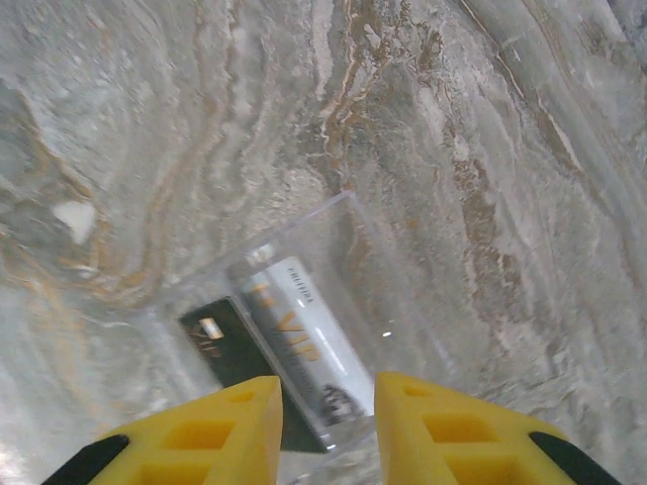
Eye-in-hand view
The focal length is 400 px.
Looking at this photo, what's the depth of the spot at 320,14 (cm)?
Its depth is about 24.1 centimeters.

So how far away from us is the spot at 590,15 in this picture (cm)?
It's about 30.8 centimeters away.

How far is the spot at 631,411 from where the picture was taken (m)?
I'd say 0.303 meters.

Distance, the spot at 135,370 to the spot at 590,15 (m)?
I'd say 0.407 meters.

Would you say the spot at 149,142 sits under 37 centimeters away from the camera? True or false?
True

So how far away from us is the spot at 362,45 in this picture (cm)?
I'd say 24.9 centimeters.

